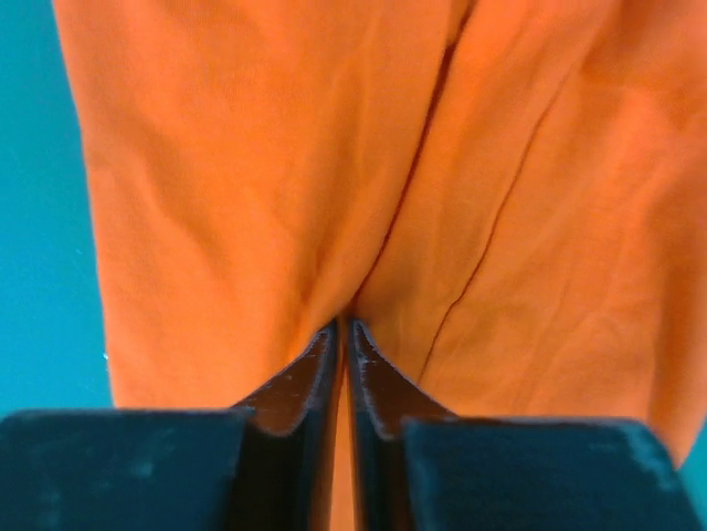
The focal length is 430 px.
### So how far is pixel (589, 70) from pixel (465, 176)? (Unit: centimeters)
approximately 4.2 cm

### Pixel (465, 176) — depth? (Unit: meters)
approximately 0.128 m

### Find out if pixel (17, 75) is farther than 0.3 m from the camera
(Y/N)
N

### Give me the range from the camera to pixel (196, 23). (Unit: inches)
approximately 4.7 in

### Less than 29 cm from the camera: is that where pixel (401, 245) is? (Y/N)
Y

